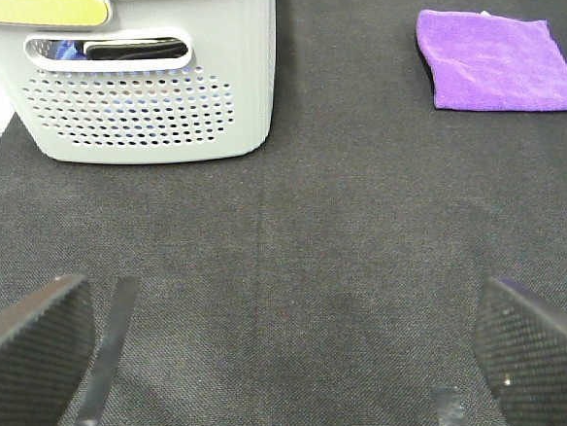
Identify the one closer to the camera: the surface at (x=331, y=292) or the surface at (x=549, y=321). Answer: the surface at (x=549, y=321)
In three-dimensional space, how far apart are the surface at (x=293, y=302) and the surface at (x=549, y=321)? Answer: 295 millimetres
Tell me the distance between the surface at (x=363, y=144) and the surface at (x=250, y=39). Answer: 167 millimetres
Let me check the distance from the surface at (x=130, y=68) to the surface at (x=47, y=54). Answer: 79 millimetres
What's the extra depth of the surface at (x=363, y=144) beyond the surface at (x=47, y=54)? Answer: 83 millimetres
